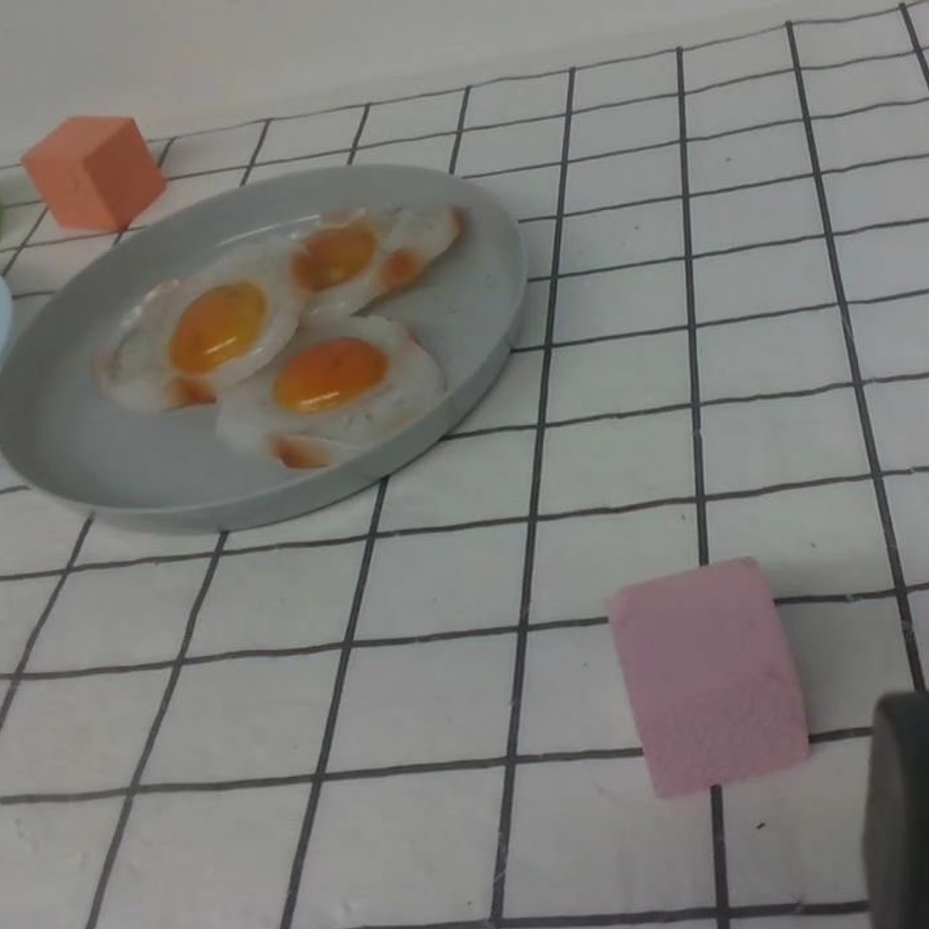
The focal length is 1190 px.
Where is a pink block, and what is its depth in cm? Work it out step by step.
Position in the image: (714, 676)
Endpoints: (682, 573), (739, 781)
Apparent size = √((739 − 682)² + (781 − 573)²) = 216 px
True size ≈ 4.7 cm
Depth = focal length × true size / apparent size = 1190 × 4.7 / 216 = 25.9 cm
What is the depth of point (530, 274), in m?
0.428
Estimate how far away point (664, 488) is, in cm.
33.5
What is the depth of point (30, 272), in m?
0.506
